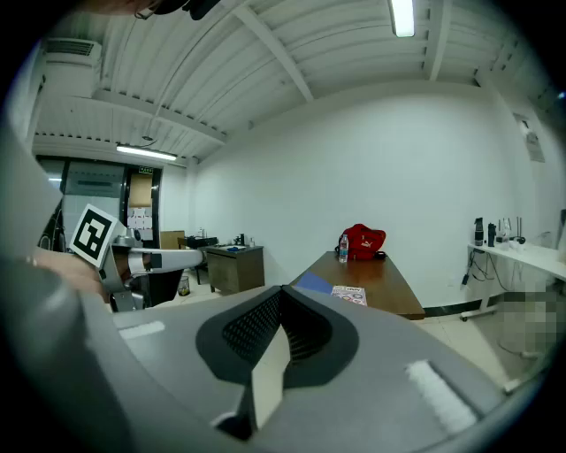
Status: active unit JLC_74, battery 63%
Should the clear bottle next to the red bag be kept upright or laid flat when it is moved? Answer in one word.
Upright
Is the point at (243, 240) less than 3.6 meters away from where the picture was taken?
Yes.
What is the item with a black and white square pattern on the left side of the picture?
A printed marker tag
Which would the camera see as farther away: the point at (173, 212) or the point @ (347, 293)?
The point at (173, 212).
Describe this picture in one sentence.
A wide-angle view of a white-walled room with a brown table, some desks along the sides, and a black gripper in the foreground.
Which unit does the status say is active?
JLC_74
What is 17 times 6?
102
